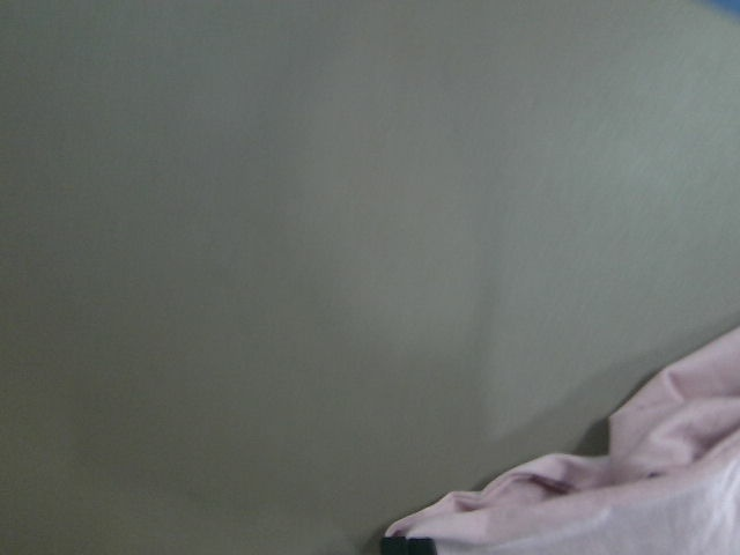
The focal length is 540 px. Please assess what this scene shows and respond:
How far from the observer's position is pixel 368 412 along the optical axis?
170 mm

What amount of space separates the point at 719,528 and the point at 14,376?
0.217m

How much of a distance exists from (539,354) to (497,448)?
0.107 feet

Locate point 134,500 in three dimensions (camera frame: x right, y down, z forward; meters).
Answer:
(-0.072, 0.067, 0.163)

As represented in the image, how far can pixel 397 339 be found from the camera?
0.565ft

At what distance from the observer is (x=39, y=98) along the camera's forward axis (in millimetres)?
174

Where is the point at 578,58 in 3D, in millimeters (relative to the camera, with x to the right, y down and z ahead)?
(71, -76, 184)

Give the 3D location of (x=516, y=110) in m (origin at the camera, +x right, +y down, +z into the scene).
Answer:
(0.049, -0.057, 0.181)

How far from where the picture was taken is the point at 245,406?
0.551 ft

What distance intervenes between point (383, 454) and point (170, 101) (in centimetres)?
13.3

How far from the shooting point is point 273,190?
0.574ft

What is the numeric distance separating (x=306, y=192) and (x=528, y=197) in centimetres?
7.3

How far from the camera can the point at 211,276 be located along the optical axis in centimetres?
17.2

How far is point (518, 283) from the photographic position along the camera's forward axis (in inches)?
6.92

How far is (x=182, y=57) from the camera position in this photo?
17.7 centimetres

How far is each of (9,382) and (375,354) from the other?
0.371ft

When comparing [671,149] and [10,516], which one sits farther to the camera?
[671,149]

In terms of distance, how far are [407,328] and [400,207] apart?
0.130 feet

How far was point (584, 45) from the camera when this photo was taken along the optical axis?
0.184m
